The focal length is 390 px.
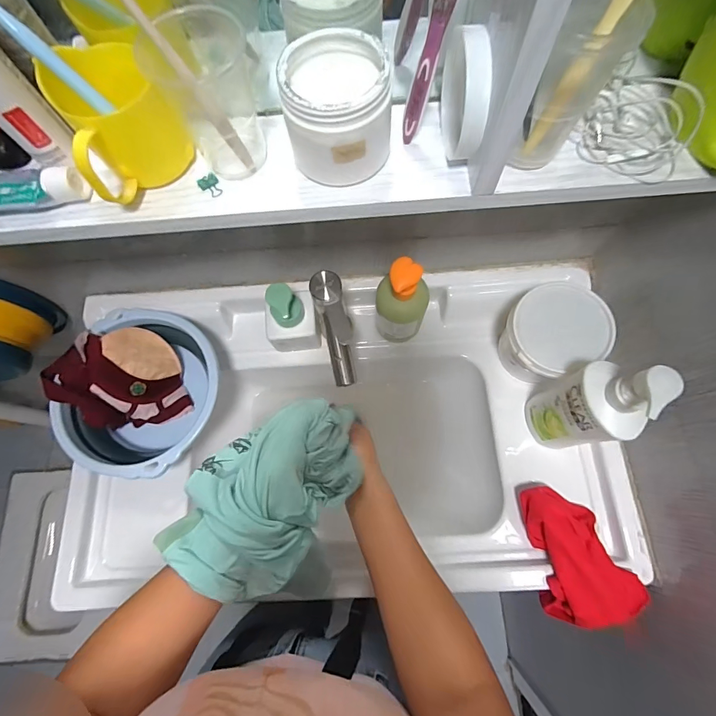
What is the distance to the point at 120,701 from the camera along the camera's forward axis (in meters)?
0.278

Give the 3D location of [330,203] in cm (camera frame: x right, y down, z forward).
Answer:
(-2.2, -12.2, 30.7)

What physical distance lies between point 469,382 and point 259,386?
376 mm

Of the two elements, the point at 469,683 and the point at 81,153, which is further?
the point at 469,683

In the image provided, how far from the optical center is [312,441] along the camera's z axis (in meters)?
0.359

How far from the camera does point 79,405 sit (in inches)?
22.35

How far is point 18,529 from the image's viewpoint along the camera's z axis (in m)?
1.309

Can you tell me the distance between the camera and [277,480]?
0.339 meters

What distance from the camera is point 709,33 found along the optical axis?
0.878ft

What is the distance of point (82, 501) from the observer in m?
0.566

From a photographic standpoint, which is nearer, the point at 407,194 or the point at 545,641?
the point at 407,194

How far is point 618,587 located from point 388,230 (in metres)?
0.563

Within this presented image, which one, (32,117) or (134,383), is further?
(134,383)

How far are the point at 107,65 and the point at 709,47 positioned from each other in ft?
1.410

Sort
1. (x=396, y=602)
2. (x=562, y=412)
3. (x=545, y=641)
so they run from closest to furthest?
(x=396, y=602) < (x=562, y=412) < (x=545, y=641)

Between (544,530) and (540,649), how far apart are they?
730 millimetres

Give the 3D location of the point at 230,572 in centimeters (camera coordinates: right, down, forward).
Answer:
(-10.9, 18.3, 33.2)

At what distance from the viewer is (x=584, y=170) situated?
0.995 ft

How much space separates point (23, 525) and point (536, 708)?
165.6 centimetres

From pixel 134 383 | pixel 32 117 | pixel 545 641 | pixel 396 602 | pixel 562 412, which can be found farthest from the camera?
pixel 545 641

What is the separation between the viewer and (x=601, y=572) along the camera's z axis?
0.480m

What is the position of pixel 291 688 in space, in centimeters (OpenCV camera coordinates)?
(-4.5, 22.3, 26.2)

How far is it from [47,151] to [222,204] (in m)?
0.141
